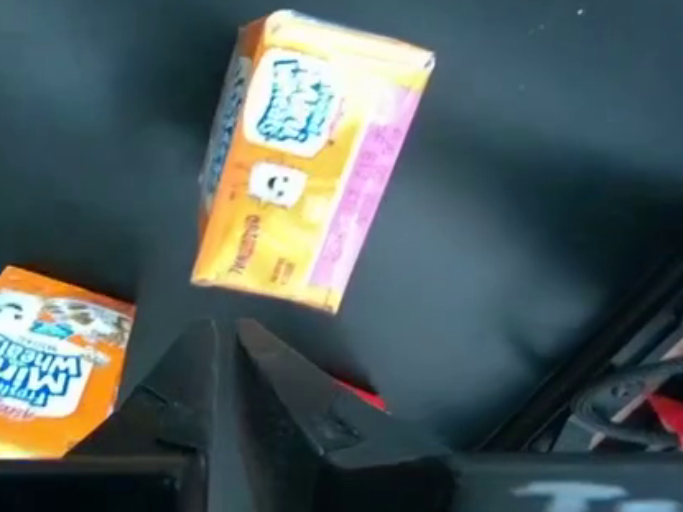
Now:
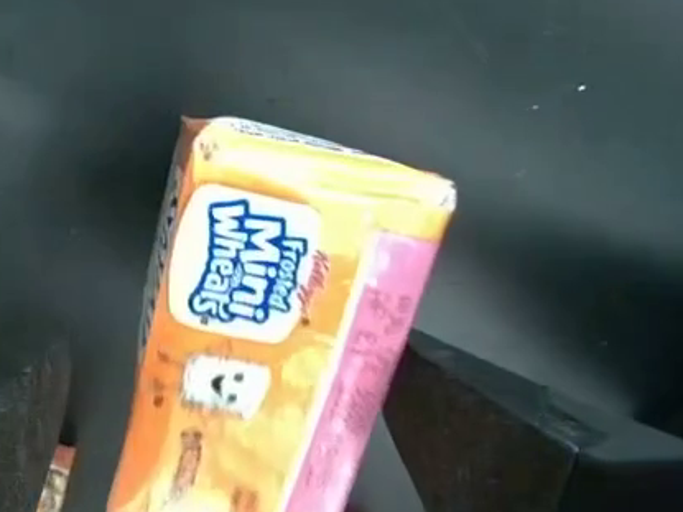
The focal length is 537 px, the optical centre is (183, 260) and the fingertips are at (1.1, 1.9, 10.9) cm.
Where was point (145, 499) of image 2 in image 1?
[219, 265]
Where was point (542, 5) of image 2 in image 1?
out of view
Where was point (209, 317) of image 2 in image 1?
[269, 137]
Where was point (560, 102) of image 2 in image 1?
[563, 26]
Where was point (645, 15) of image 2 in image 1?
out of view
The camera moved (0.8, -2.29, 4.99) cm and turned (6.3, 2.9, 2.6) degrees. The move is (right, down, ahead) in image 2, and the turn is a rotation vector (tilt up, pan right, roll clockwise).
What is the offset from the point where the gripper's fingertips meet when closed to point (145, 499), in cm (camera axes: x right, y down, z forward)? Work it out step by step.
Same point in image 1: (219, 265)
Lens distortion: small
Corrected for the turn = (219, 265) rotated by (-6.3, -2.9, -2.6) degrees = (193, 323)
Shift in y = 323 - 499 = -176 px
Pixels from centre = 323 - 260 = 63 px
Depth = (focal length * move down - pixels from centre * move ahead) / shift = (537 * (-2.29) - 63 * 4.99) / (-176) = (-1229.73 - 314.37) / (-176) = -1544.1 / (-176) = 8.8 cm
Right of the camera = (x - centre x) * depth / focal length = (145 - 183) * 8.8 / 537 = -0.6 cm
Down from the camera = (y - centre y) * depth / focal length = (499 - 260) * 8.8 / 537 = 3.9 cm
From the fingertips = (right, down, depth) - fingertips = (-0.6, 3.9, 8.8) - (1.1, 1.9, 10.9) = (-1.7, 2.0, -2.1) cm
Between the fingers? maybe
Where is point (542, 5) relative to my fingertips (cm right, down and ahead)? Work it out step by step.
Same point in image 1: out of view, so can't triangulate
Depth by eye ~ 18.1 cm
Right of the camera ~ 12.3 cm
Down from the camera ~ -8.7 cm
From the fingertips = (right, down, depth) - fingertips = (12.3, -8.7, 18.1) - (1.1, 1.9, 10.9) = (11.2, -10.6, 7.2) cm
Between the fingers? no
